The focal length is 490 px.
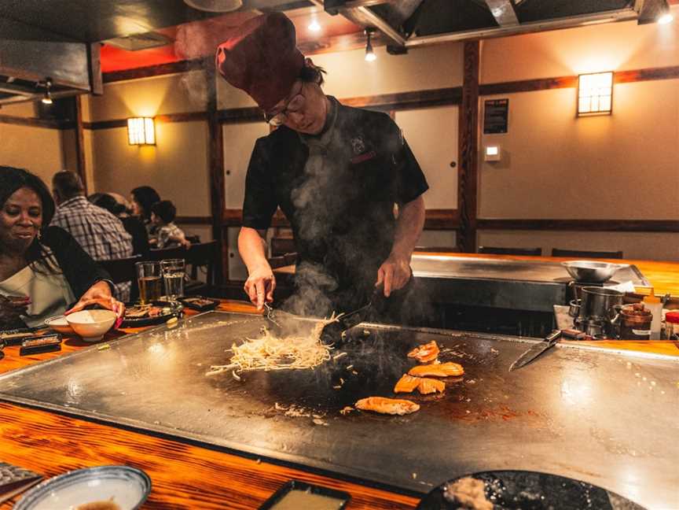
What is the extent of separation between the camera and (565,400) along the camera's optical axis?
4.57 feet

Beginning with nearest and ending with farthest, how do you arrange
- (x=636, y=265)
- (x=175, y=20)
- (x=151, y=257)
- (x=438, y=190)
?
(x=175, y=20) → (x=636, y=265) → (x=151, y=257) → (x=438, y=190)

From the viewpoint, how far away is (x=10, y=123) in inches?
339

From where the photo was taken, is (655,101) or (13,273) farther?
(655,101)

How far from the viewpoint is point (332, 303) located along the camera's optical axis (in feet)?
8.73

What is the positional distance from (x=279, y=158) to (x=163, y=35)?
5.57 metres

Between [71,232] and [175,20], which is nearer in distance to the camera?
[175,20]

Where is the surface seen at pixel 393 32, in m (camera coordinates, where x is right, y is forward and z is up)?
(0.33, 3.05, 1.37)

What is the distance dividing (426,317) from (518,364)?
1750 millimetres

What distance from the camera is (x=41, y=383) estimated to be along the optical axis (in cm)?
161

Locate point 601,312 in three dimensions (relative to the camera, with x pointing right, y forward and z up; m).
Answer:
(1.26, 2.36, -0.28)

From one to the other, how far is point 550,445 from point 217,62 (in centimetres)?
194

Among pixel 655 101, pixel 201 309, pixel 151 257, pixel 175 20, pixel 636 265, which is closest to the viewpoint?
pixel 175 20

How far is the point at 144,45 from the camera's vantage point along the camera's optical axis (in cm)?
750

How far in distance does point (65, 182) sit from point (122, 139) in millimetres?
5120

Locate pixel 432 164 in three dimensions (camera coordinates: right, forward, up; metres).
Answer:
(1.31, 6.93, 1.28)

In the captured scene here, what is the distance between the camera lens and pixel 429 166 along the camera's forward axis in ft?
22.9

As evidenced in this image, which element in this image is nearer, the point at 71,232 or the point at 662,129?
the point at 71,232

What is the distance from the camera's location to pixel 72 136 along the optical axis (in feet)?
31.4

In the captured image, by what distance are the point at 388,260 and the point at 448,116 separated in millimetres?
4998

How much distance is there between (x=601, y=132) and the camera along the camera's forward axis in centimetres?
604

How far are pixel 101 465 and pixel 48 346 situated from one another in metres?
1.07

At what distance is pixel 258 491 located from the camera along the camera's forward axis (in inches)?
39.1
